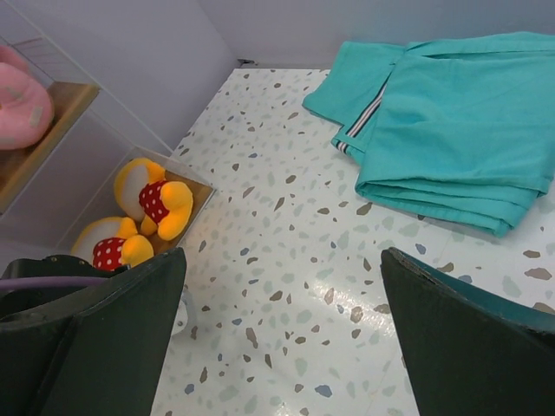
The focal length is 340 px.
Question: If we only count the gripper's forward direction, how far is the teal cloth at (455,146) from the fingertips? I need it in centimeters. Just the number.
Answer: 22.1

Question: how far forward must the claw go to be level with the pink stuffed toy
I need it in centimeters. Just the number.
Answer: 26.4

Question: How far is the shelf board at (72,99) from the end effector fingertips? I need it in centimeters. Just the number.
Answer: 43.5

Question: Must the jaws be moved left so they line up with the pink stuffed toy? Reply YES or NO.
Answer: YES

